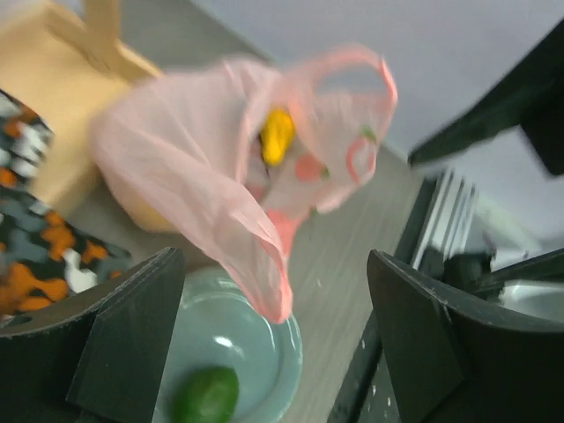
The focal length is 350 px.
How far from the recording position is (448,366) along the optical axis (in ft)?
0.258

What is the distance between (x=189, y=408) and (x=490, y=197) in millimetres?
741

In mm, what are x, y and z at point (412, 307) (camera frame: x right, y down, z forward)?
(37, 27, 99)

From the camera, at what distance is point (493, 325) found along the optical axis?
65 millimetres

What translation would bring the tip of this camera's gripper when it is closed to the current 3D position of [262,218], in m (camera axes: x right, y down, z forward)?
(-0.014, -0.014, 0.149)

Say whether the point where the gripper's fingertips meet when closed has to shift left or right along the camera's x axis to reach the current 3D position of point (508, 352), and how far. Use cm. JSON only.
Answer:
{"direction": "right", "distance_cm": 4.2}

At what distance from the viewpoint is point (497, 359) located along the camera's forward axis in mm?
61

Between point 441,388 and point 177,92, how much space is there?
42.6cm

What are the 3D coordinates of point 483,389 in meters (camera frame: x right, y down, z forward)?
(0.039, 0.034, 0.066)

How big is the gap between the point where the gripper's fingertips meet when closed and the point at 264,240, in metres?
0.141

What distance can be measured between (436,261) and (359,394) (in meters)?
0.284

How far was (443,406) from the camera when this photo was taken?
0.268 ft

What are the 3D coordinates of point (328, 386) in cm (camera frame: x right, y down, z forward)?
(6.4, 24.5, 48.7)

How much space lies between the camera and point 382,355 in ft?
1.752

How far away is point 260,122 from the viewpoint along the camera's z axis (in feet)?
1.607

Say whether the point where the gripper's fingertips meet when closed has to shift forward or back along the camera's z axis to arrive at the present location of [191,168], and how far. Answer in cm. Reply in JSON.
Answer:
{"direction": "forward", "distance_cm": 17.1}

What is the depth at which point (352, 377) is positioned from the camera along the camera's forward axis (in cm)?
51.9

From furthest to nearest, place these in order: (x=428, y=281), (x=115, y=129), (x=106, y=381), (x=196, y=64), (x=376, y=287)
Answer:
1. (x=196, y=64)
2. (x=115, y=129)
3. (x=376, y=287)
4. (x=428, y=281)
5. (x=106, y=381)

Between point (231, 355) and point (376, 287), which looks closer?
point (376, 287)

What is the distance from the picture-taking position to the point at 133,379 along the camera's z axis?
9.7 cm

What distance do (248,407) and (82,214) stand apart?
33.6cm

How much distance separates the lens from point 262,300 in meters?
0.324

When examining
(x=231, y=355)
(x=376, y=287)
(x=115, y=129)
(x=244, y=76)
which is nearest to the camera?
(x=376, y=287)

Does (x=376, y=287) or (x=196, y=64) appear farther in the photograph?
(x=196, y=64)

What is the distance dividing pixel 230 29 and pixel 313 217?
439 mm

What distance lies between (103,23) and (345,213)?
18.59 inches

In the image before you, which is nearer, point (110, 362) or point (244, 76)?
point (110, 362)
